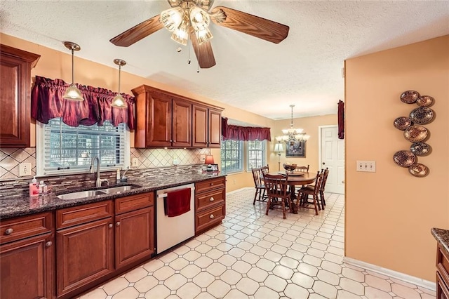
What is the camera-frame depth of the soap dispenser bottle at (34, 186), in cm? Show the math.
Edges: (34, 175), (34, 196)
True size across the view ≈ 19.7 cm
Size in pixels = 196 - 175 = 21 px
Focal length ≈ 190 px
Distance from the camera = focal length * true size / size in pixels = 190 * 19.7 / 21 = 178.2 cm
